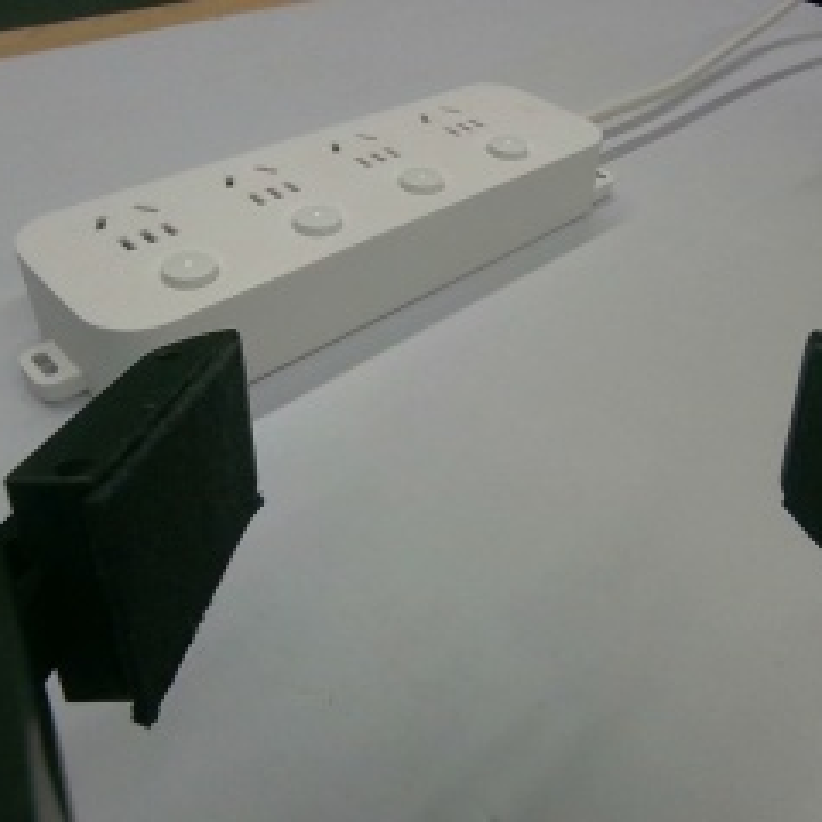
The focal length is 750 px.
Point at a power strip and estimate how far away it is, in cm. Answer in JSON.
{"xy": [285, 241], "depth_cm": 21.4}
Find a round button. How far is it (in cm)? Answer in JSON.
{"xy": [190, 268], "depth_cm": 19.8}
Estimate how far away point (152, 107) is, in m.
0.34
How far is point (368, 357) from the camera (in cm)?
22.6
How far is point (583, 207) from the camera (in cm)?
29.4
